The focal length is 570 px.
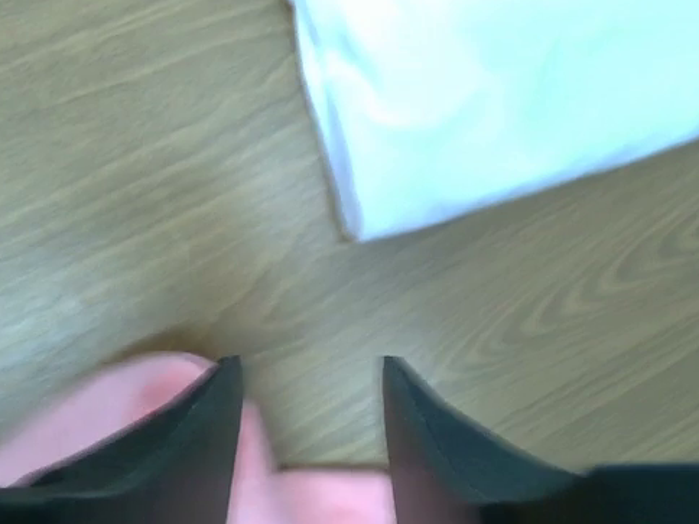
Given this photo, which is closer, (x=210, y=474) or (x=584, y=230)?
(x=210, y=474)

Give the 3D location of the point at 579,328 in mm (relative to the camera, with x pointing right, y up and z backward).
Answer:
(114, -33, -283)

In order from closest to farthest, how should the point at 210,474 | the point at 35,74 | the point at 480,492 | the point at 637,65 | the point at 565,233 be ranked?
the point at 480,492
the point at 210,474
the point at 35,74
the point at 637,65
the point at 565,233

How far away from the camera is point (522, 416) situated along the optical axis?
0.28 meters

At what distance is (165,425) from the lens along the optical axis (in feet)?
0.31

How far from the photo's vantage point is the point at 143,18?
0.23 m

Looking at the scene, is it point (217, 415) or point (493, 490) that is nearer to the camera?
point (493, 490)

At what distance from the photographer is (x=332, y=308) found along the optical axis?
0.827 feet

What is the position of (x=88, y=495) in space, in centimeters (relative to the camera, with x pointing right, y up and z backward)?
(-2.8, -2.6, -5.9)

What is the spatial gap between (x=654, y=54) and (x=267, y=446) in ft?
0.78

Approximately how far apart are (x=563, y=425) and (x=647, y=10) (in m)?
0.19

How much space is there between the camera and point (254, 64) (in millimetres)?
237

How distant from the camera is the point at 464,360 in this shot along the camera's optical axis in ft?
0.88

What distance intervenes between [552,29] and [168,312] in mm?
197

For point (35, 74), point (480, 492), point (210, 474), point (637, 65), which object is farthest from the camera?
point (637, 65)

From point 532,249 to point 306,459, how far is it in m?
0.14

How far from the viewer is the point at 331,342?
253 millimetres

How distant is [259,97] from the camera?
23.9 cm

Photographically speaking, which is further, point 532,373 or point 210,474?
point 532,373

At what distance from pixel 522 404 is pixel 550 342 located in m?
0.03

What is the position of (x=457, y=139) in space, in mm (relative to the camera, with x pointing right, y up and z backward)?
(43, 49, -234)

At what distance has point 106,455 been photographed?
3.22 inches

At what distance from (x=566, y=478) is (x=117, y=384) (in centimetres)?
20.6
